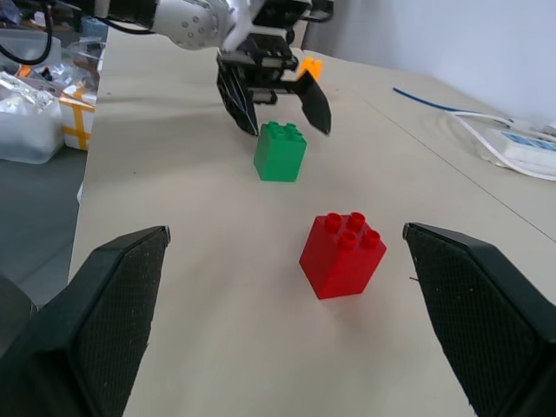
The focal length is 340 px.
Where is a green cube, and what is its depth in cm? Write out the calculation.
Position in the image: (281, 145)
Edge pixels: (256, 147), (302, 157)
Span in the image = sqrt((302 - 256)^2 + (157 - 147)^2) = 47 px
Real span ≈ 4.0 cm
Distance from the camera = focal length * real span / span in the image = 340 * 4.0 / 47 = 28.9 cm
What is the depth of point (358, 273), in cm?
19.1
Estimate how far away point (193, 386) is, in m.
0.143
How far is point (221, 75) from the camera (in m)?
0.325
